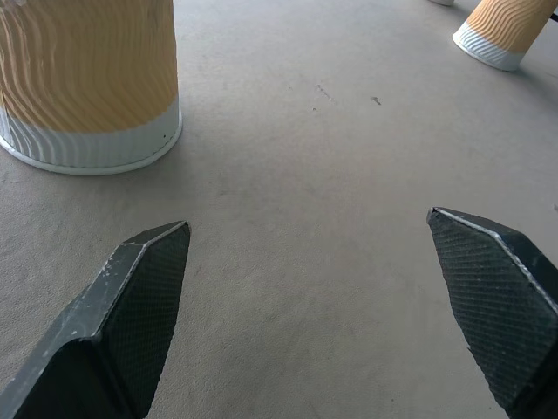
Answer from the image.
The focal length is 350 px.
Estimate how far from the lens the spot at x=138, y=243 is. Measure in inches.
Close to 3.0 inches.

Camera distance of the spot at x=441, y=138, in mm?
The depth is 223 millimeters.

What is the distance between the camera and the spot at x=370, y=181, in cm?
It's roughly 17.5 centimeters from the lens.

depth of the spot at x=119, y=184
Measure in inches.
Close to 5.2 inches.

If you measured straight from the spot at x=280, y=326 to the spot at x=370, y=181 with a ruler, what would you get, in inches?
Looks like 3.7 inches.

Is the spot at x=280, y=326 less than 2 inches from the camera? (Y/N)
N

